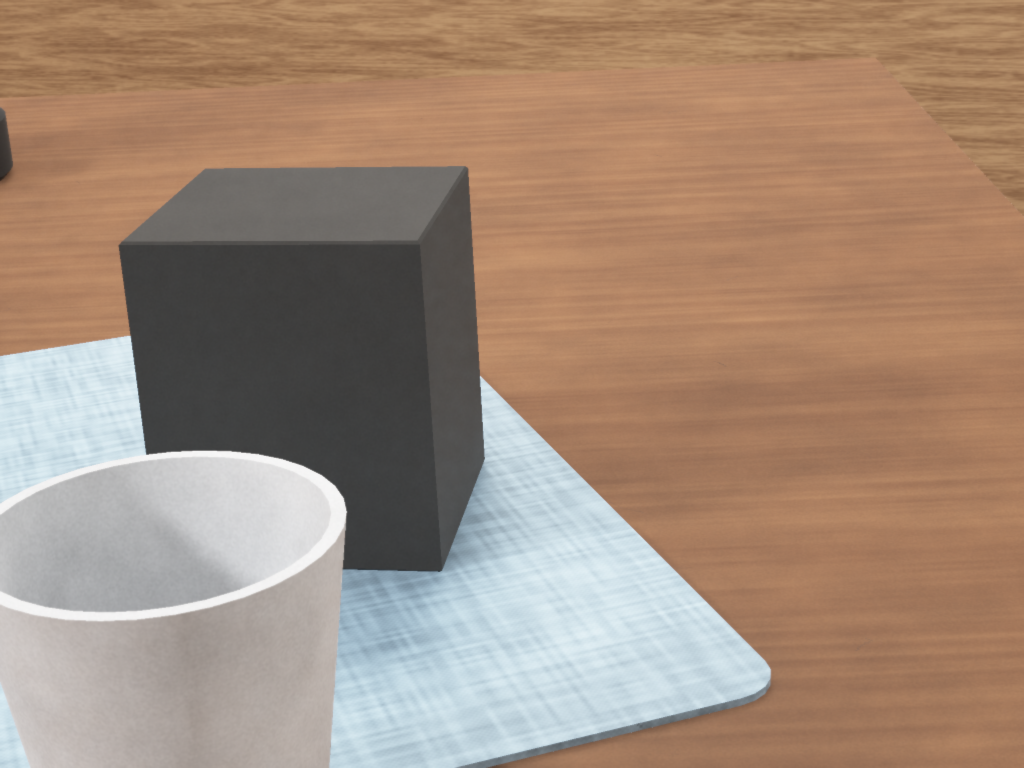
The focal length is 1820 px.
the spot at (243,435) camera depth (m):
0.5
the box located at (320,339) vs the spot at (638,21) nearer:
box located at (320,339)
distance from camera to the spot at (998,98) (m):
3.1
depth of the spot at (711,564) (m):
0.5
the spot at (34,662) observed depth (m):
0.3
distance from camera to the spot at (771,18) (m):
3.1
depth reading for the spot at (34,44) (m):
3.6
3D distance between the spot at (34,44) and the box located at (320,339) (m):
3.3
